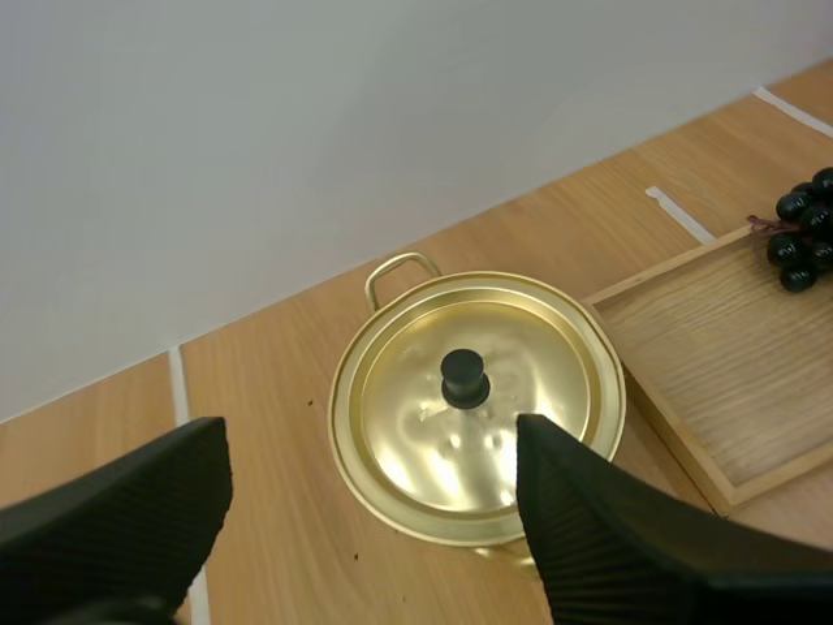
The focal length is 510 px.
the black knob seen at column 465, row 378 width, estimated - 1 inch
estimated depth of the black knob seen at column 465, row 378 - 11 inches
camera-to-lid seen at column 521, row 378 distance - 11 inches
